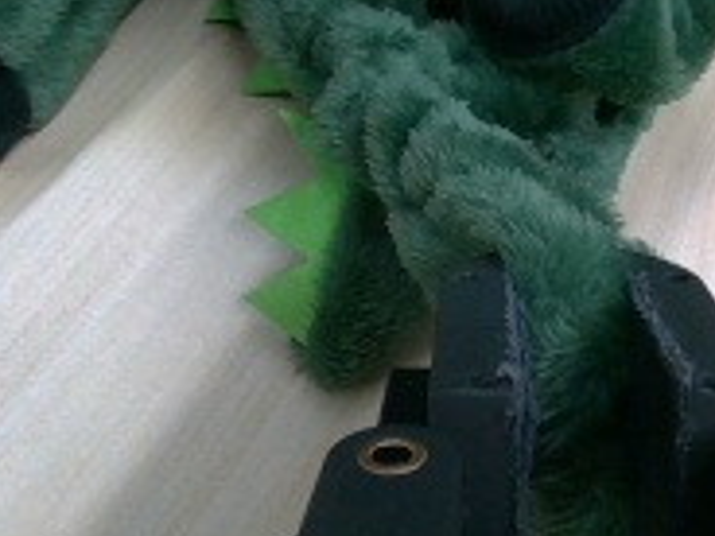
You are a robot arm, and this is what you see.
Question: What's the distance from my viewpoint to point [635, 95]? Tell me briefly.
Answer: 16.0 centimetres.

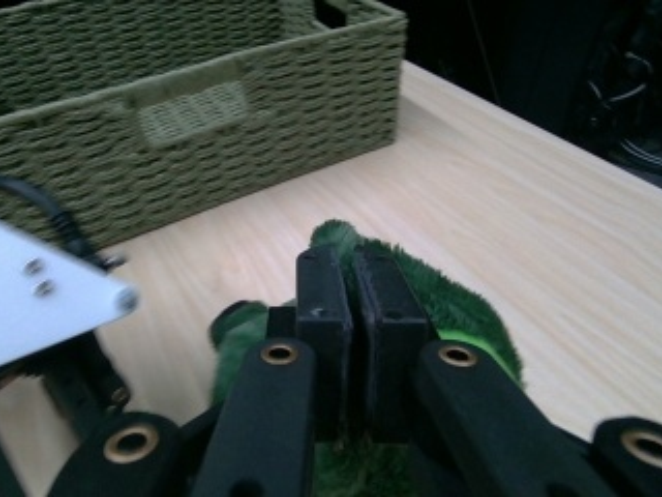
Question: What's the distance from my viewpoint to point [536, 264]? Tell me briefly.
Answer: 33.8 centimetres.

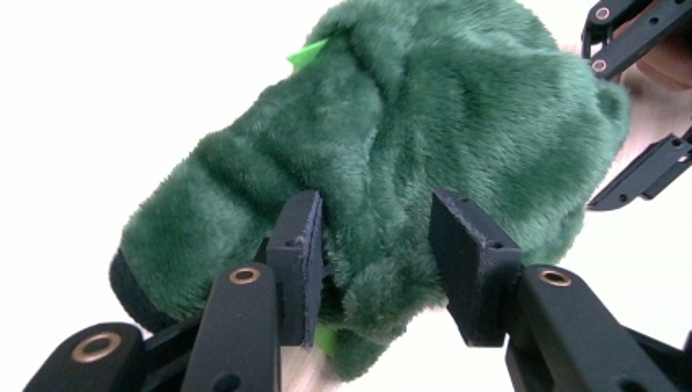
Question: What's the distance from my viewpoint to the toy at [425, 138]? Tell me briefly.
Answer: 13.0 centimetres.

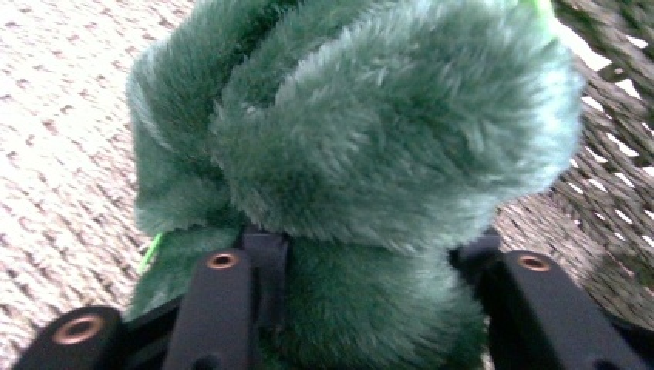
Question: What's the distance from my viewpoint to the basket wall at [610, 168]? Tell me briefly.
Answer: 10.7 centimetres.

